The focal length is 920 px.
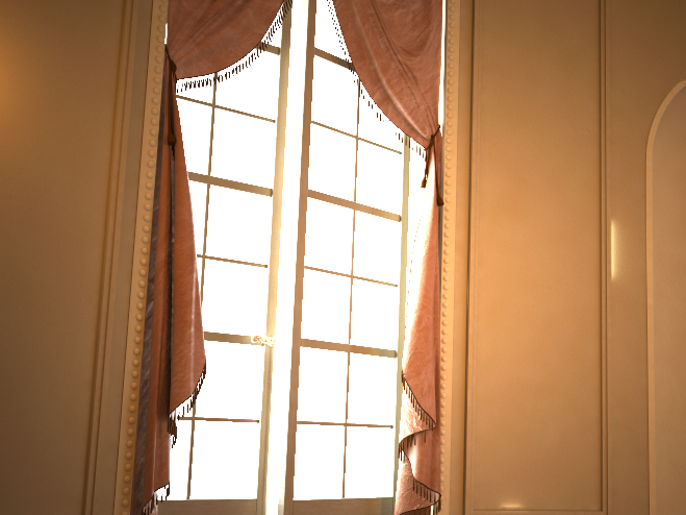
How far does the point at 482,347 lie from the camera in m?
3.99

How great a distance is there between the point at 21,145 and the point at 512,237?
2127mm

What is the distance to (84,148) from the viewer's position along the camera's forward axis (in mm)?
3146

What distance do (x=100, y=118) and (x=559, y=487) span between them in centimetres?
242

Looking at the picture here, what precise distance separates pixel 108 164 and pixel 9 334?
68 cm

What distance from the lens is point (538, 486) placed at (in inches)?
156

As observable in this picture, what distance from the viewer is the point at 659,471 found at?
4342 mm

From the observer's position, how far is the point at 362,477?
389 cm

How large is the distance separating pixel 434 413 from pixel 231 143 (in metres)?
1.38

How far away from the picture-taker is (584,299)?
415 centimetres

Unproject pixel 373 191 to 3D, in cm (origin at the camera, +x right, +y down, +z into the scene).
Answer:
(14, -29, 414)

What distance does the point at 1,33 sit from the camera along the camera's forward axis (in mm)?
2950

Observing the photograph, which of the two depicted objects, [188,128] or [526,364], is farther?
[526,364]

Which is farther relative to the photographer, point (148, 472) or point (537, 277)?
point (537, 277)

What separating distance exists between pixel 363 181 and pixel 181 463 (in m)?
1.44

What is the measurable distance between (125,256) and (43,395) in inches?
21.6

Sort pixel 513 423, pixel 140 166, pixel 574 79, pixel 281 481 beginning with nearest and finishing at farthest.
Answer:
pixel 140 166 → pixel 281 481 → pixel 513 423 → pixel 574 79

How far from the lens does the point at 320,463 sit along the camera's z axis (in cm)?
374

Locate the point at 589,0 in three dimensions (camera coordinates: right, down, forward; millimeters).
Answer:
(1193, -1240, 4444)

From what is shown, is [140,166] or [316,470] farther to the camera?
[316,470]

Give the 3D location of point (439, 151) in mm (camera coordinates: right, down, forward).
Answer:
(432, -470, 4115)

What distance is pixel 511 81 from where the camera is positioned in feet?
14.0

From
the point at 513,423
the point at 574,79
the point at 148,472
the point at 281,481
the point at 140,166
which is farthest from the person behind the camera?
the point at 574,79
